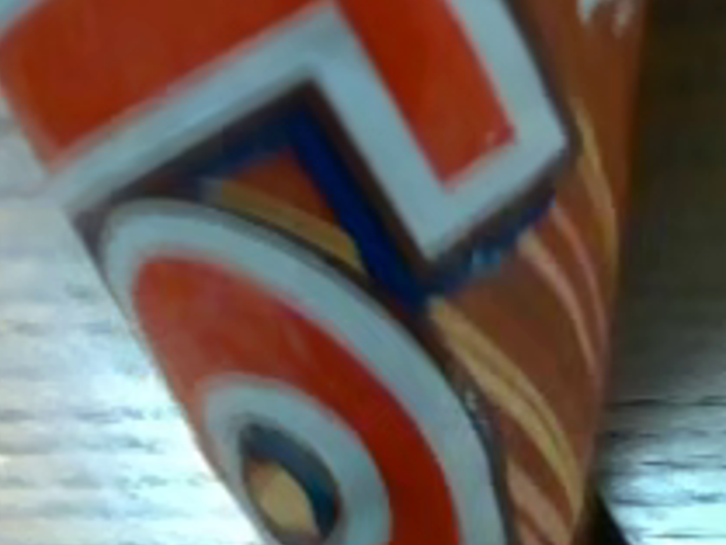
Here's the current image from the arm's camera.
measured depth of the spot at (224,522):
10.4 cm
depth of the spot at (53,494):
10.5 cm
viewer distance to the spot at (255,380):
6.6 cm
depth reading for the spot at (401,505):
6.7 cm
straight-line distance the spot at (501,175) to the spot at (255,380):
1.8 cm
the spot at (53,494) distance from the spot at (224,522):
1.5 cm
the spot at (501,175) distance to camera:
6.1 cm
